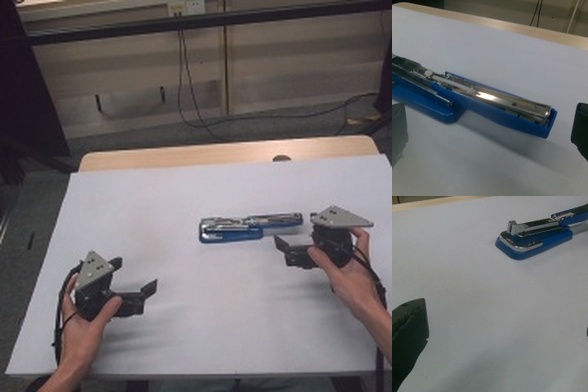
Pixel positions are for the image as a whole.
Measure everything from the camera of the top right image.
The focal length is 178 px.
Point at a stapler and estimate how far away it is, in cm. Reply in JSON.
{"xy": [463, 98], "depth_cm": 15.9}
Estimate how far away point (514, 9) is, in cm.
133.2
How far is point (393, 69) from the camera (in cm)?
20.3
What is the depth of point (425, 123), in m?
0.176
